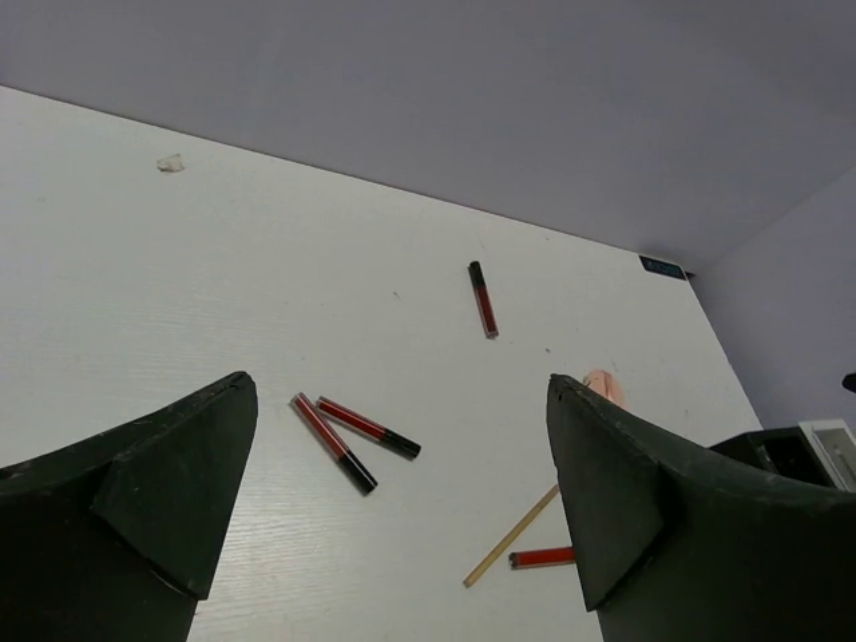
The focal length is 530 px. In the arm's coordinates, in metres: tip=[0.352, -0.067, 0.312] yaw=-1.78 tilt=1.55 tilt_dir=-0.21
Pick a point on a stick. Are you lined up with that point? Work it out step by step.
Stick: at (545, 500)
Where the gripper would land if lowered straight down: (212, 588)
Gap right in the image ~ 0.296 m
Gap up in the image ~ 0.111 m
Image right, in the arm's axes = (cos(yaw), sin(yaw)) = (cos(-1.78), sin(-1.78)) = (-0.208, -0.978)
Image up, in the arm's axes = (-sin(yaw), cos(yaw)) = (0.978, -0.208)
Move = gap right * image right + gap up * image up = 0.296 * (-0.208, -0.978) + 0.111 * (0.978, -0.208) = (0.047, -0.313) m
New position = tip + move = (0.352, -0.067) + (0.047, -0.313) = (0.399, -0.380) m
Length of the move = sqrt(0.047**2 + (-0.313)**2) = 0.317 m
Lined up (within 0.02 m)? 0.317 >= 0.02, so no
